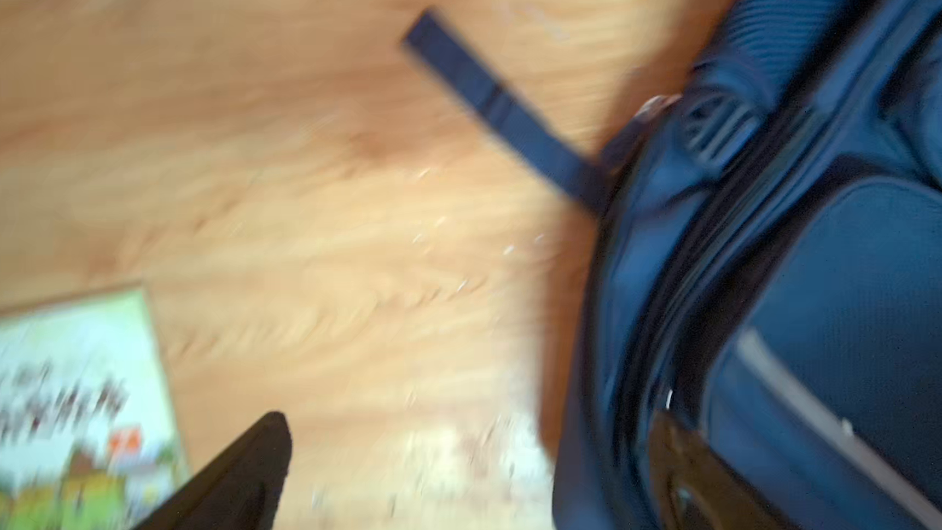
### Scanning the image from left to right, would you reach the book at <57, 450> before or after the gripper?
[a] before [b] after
a

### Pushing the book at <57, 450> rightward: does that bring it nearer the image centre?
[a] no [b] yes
b

